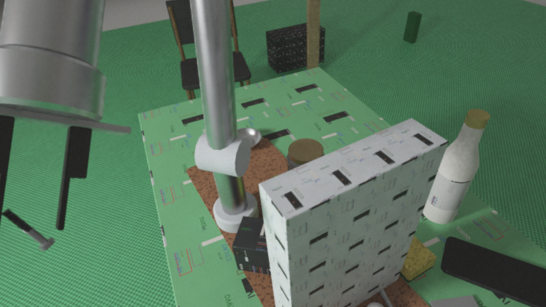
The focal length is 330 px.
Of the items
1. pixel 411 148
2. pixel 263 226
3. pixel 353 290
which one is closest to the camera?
pixel 411 148

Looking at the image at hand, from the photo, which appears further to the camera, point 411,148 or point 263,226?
point 263,226

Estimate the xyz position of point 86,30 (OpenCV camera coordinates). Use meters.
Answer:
(-0.143, -0.095, 0.255)

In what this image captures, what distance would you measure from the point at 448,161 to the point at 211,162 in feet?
1.282

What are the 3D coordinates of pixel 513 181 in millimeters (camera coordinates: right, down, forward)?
(1401, 161, 1871)

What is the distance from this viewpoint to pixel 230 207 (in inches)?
23.87

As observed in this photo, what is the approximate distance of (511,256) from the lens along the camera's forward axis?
55.6cm

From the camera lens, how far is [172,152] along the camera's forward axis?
836 millimetres

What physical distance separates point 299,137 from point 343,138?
11.1 cm

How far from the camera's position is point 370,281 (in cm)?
47.6

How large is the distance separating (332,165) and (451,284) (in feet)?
1.202

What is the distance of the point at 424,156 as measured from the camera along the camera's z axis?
33.7 centimetres

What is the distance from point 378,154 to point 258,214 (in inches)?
14.76

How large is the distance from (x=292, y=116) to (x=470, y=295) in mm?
588

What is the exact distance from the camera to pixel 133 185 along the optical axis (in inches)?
81.01

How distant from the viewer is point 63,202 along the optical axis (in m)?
0.261

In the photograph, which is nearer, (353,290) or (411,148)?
(411,148)

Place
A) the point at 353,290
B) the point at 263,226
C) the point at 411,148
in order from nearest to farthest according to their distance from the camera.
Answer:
the point at 411,148
the point at 353,290
the point at 263,226

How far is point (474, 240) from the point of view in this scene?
0.585 m

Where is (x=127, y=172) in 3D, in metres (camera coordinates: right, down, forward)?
(-0.947, 0.126, 2.155)

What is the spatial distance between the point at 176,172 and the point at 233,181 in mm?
266

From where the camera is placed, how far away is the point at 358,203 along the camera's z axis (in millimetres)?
325
